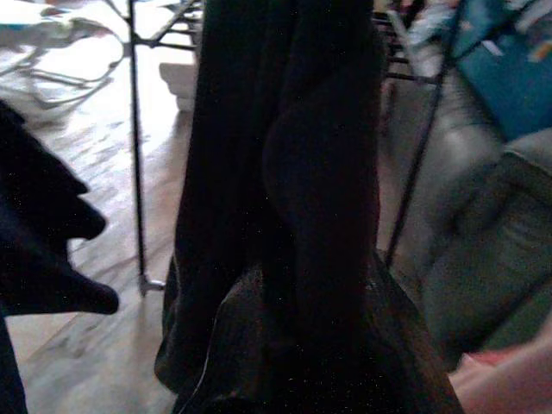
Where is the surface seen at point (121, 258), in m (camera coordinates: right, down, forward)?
(-0.400, 0.142, 0.906)

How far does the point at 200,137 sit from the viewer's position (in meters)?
0.082

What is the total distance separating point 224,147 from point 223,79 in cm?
1.5

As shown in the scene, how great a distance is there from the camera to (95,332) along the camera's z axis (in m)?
0.777

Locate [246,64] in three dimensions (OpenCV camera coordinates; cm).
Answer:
(-0.6, -3.0, 7.6)

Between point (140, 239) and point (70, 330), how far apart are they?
0.258m

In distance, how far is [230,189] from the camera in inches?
3.18

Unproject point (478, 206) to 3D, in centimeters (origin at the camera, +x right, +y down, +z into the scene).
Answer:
(36.3, 0.6, 62.2)

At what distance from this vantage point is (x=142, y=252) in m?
0.786

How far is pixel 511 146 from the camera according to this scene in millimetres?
545

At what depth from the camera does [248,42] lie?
0.075m

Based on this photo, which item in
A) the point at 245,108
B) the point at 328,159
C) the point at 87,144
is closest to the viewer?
the point at 328,159

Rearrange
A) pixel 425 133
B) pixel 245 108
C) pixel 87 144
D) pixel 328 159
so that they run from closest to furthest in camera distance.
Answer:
1. pixel 328 159
2. pixel 245 108
3. pixel 425 133
4. pixel 87 144

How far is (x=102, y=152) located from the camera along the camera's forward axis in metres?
1.196

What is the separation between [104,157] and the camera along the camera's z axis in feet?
3.870

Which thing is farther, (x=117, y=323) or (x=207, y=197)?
(x=117, y=323)

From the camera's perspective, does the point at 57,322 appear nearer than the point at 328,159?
No

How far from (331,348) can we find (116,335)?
849 mm

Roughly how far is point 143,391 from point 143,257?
274 mm

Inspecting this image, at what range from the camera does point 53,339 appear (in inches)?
29.96

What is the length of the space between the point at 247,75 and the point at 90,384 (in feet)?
2.723

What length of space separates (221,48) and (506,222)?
646 mm
